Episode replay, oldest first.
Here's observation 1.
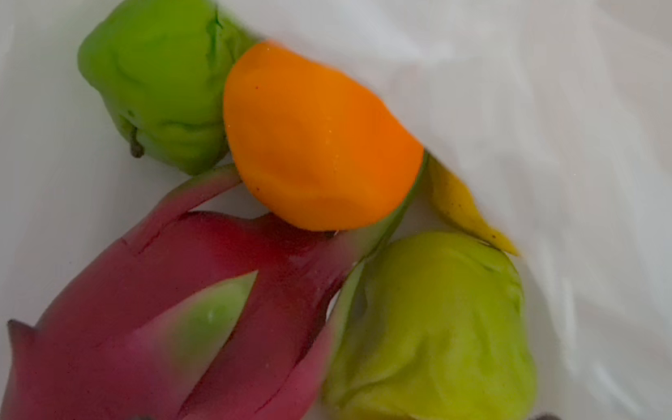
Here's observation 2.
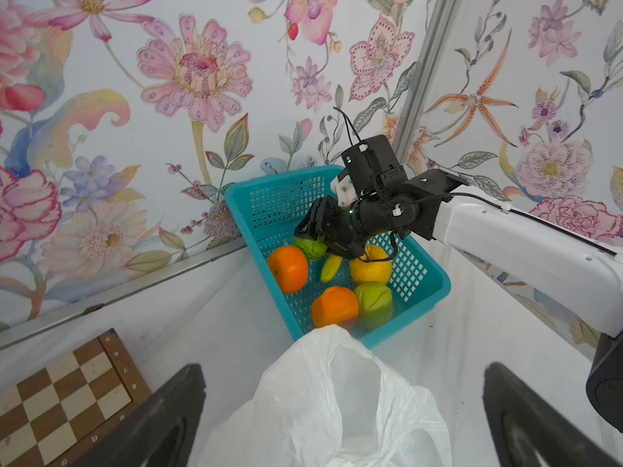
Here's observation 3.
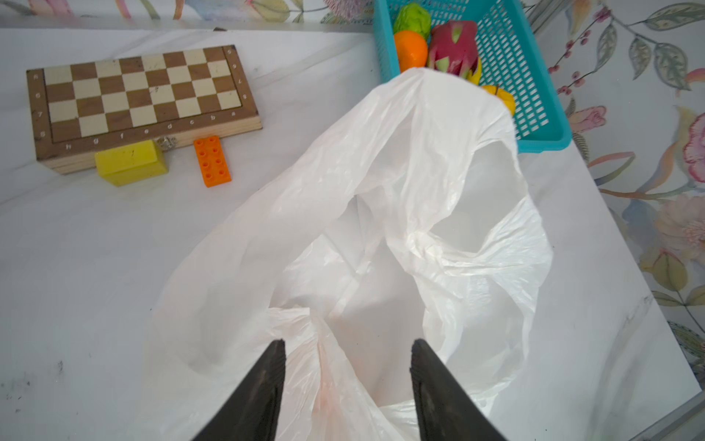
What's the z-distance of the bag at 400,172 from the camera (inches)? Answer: 7.1 in
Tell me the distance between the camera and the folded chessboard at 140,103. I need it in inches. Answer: 12.3 in
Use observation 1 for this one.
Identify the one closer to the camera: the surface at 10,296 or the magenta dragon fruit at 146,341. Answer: the magenta dragon fruit at 146,341
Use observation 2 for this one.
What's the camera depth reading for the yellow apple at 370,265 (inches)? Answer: 19.4 in
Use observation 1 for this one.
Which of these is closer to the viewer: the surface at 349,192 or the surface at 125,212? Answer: the surface at 349,192
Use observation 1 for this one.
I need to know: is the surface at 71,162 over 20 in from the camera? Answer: no
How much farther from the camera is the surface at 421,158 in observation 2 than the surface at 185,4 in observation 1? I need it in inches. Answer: 21.3 in
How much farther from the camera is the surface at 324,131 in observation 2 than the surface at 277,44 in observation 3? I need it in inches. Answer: 7.4 in
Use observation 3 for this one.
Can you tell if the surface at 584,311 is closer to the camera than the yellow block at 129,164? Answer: no
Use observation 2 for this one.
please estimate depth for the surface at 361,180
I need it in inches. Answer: 15.4 in
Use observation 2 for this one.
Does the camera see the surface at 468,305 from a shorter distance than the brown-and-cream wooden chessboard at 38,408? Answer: no
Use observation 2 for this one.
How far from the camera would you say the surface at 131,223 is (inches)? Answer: 19.3 in
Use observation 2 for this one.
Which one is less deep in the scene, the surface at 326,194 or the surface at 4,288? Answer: the surface at 4,288
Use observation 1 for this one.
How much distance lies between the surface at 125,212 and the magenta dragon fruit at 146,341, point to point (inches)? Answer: 3.8 in
